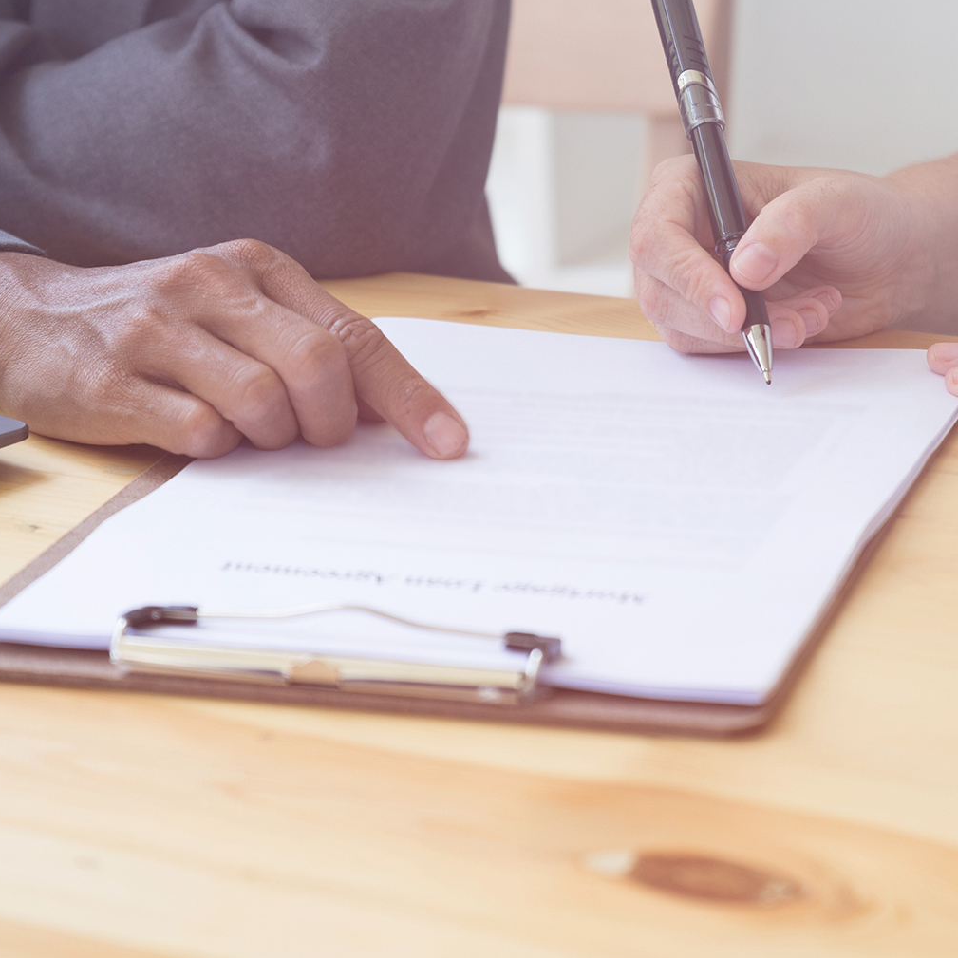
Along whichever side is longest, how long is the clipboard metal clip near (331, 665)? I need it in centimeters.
10.6 centimeters
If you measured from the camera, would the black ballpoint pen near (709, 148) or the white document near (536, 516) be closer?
The white document
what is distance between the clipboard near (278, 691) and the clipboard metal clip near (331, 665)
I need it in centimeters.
1.6 centimeters
